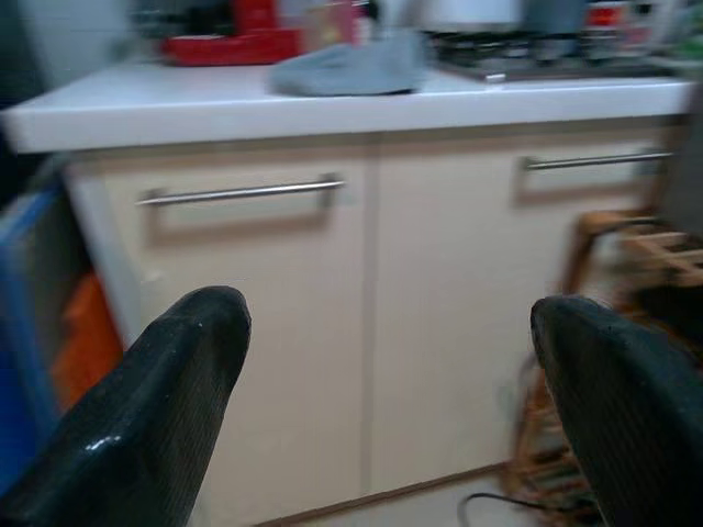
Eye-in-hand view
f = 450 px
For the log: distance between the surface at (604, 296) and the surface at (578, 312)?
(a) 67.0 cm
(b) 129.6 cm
a
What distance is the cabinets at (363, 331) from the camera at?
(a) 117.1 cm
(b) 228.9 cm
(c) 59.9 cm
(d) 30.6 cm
c
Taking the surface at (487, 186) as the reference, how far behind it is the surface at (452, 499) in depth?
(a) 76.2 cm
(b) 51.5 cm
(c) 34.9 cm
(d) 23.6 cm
c
